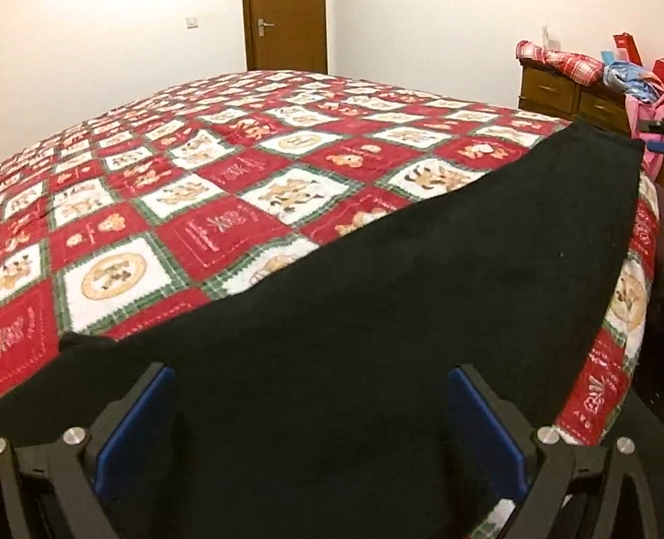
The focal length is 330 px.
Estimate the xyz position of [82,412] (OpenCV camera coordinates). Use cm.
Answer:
(-10.5, 6.1, 9.8)

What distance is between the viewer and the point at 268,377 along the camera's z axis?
0.125 metres

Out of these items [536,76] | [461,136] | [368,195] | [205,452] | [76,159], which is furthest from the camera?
[536,76]

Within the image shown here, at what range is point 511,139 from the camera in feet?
1.133

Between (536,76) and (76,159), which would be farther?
(536,76)

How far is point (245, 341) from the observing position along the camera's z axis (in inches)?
5.30

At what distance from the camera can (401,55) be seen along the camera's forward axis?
2160mm

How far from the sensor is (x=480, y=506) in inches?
3.65

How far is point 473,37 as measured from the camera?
1.652 m

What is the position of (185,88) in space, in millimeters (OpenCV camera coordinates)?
(-609, -781, 1131)

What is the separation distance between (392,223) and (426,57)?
2.499 metres

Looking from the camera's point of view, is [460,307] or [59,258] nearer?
[460,307]

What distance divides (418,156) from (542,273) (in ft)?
0.634

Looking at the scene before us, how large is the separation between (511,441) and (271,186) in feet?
0.938

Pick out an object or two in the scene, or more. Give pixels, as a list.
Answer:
- cluttered wooden dresser [580, 96]

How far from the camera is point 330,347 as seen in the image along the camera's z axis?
138mm

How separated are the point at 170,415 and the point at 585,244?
28.0cm

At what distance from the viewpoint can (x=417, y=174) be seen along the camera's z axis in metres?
0.288
